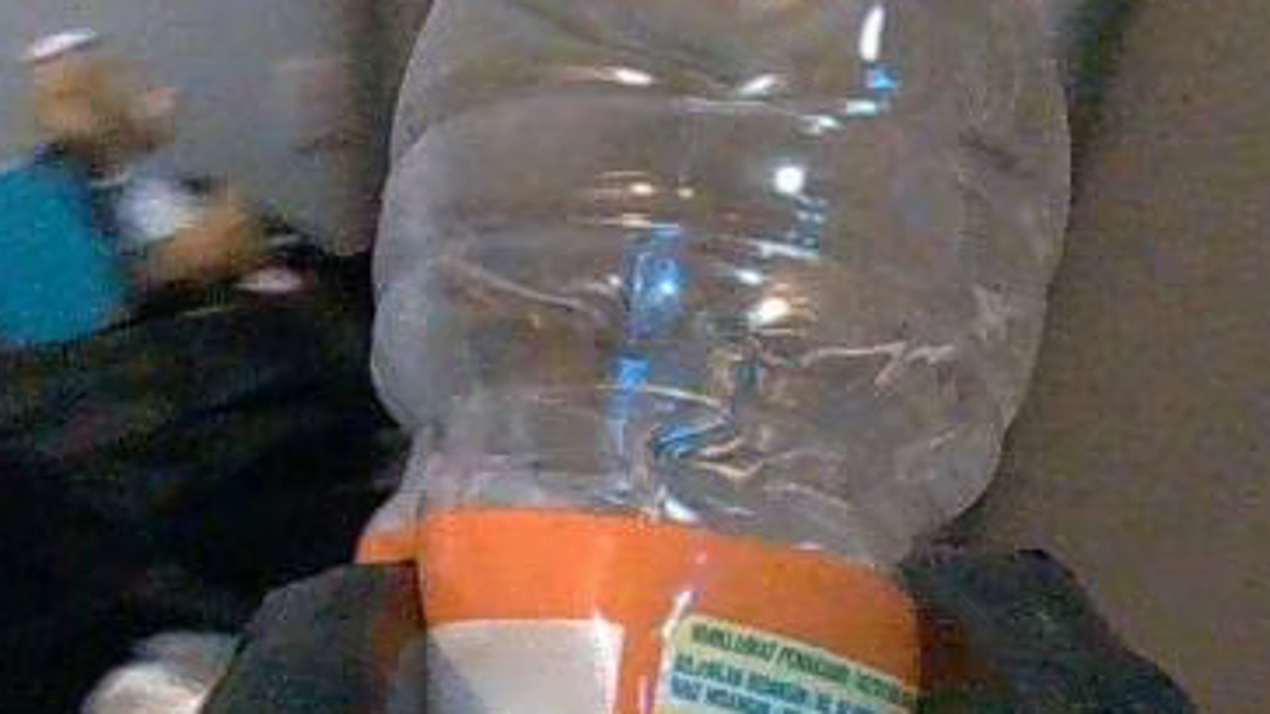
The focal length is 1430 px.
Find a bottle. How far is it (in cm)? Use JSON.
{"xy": [729, 190], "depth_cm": 9.4}
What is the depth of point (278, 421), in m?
0.903
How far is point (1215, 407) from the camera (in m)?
0.599
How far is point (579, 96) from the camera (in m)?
0.099
